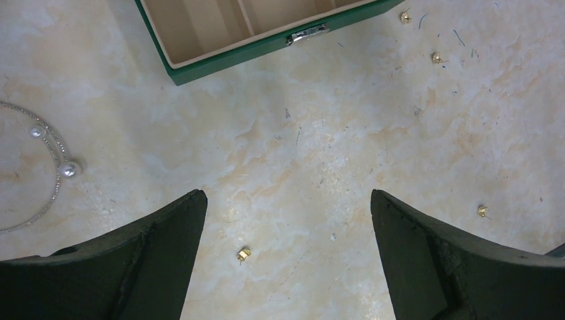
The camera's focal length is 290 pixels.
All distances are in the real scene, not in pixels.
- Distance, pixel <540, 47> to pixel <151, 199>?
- 498 millimeters
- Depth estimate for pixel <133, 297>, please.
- 80 millimeters
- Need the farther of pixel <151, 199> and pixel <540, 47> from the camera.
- Pixel <540, 47>
